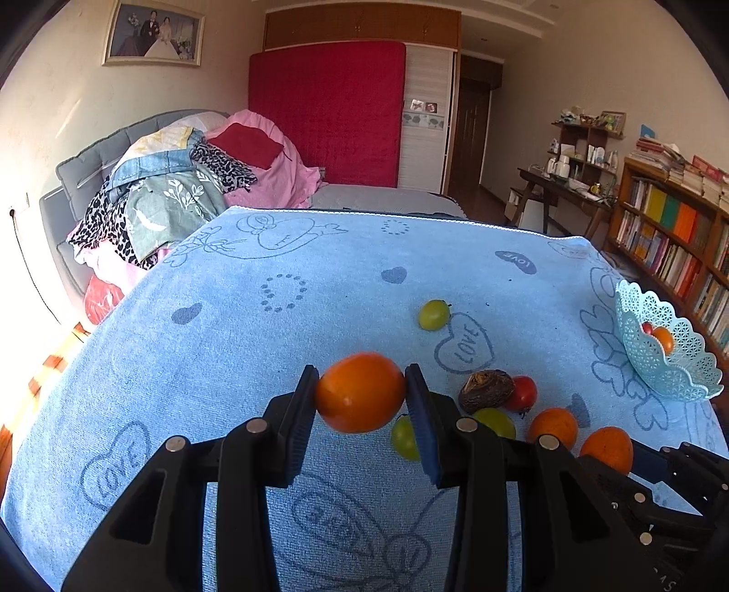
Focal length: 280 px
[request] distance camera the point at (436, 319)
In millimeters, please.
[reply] 246 millimeters
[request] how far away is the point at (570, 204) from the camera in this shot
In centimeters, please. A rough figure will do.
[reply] 198 centimeters
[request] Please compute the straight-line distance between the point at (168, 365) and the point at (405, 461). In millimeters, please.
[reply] 197 millimeters
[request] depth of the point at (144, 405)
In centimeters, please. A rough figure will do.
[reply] 15 centimeters
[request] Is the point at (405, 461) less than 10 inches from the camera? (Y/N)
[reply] Y
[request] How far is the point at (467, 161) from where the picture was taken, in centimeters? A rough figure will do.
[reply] 461 centimeters
